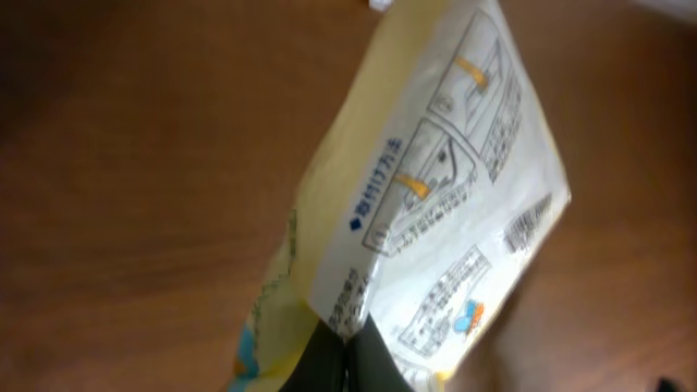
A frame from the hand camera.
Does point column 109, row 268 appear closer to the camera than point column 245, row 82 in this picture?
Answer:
Yes.
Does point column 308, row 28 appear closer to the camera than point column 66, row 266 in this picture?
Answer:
No.
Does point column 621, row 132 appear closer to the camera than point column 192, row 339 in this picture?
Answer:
No.
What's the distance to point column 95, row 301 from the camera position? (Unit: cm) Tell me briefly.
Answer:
Close to 28 cm.
